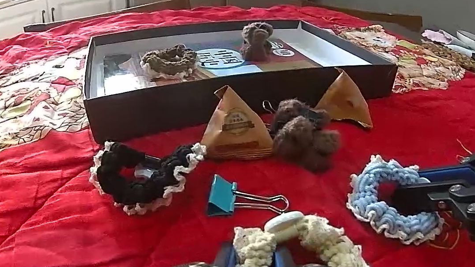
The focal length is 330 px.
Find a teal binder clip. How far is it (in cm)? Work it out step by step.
Position in the image: (224, 193)
Opposite edges: (209, 194), (288, 207)
Apparent size = √((288 - 209)² + (207 - 194)²) = 80 px
Physical size ≈ 4.9 cm
Depth = focal length · physical size / apparent size = 330 · 4.9 / 80 = 20.2 cm
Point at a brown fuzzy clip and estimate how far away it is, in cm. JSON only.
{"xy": [302, 141], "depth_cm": 22.1}
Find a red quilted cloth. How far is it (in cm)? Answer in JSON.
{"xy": [3, 239], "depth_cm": 16.0}
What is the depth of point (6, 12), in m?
1.255
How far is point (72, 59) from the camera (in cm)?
41.3
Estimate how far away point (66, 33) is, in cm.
53.3
